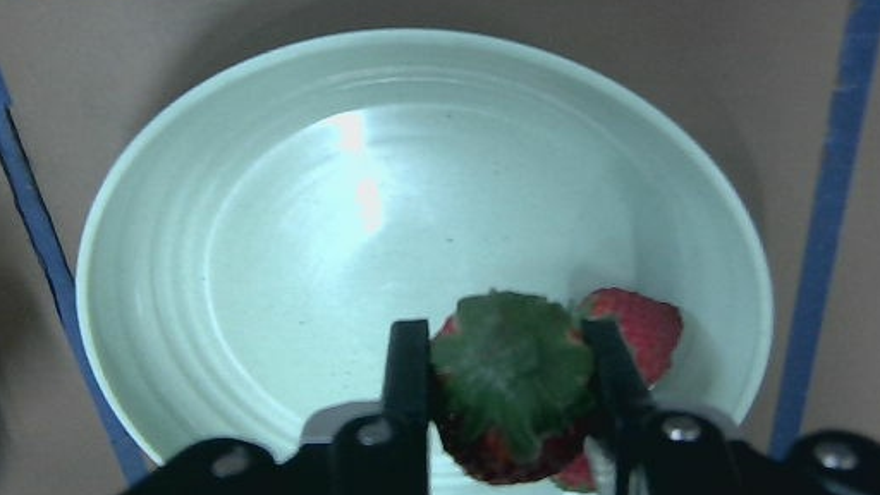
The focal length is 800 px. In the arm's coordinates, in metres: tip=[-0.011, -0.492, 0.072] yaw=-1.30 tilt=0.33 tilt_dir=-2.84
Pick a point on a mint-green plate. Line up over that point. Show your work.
Mint-green plate: at (351, 183)
Spot straight below the gripper: (493, 171)
Error right in the picture ≈ -0.040 m
Error up in the picture ≈ -0.003 m
Picture right, in the arm's axes = (cos(yaw), sin(yaw)) = (cos(-1.30), sin(-1.30)) = (0.267, -0.964)
Picture up, in the arm's axes = (-sin(yaw), cos(yaw)) = (0.964, 0.267)
Move = error right · picture right + error up · picture up = -0.040 · (0.267, -0.964) + (-0.003) · (0.964, 0.267) = (-0.014, 0.038) m
New position = tip + move = (-0.011, -0.492) + (-0.014, 0.038) = (-0.025, -0.454) m
Distance to move = √((-0.014)² + 0.038²) = 0.040 m
Lined up to begin with (within 0.02 m)? 0.040 ≥ 0.02, so no
